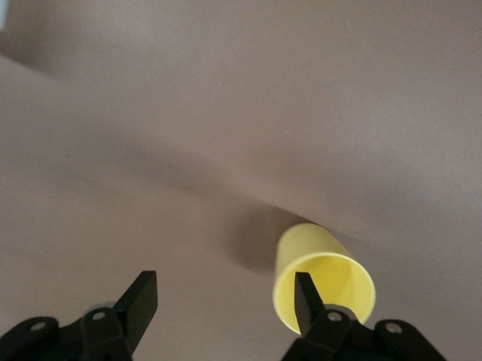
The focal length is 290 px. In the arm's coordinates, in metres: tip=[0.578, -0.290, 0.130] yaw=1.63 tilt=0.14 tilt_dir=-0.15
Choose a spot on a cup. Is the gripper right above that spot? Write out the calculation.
Cup: pixel (309, 250)
Where the gripper would land: (236, 217)
Error right in the picture ~ 0.057 m
Error up in the picture ~ 0.000 m
Picture right, in the arm's axes = (cos(yaw), sin(yaw)) = (cos(1.63), sin(1.63)) = (-0.059, 0.998)
Picture up, in the arm's axes = (-sin(yaw), cos(yaw)) = (-0.998, -0.059)
Move = error right * picture right + error up * picture up = 0.057 * (-0.059, 0.998) + 0.000 * (-0.998, -0.059) = (-0.003, 0.057) m
Target = tip + move = (0.578, -0.290) + (-0.003, 0.057) = (0.575, -0.233) m
Distance to move = sqrt((-0.003)**2 + 0.057**2) = 0.057 m
Lined up (within 0.02 m)? 0.057 >= 0.02, so no
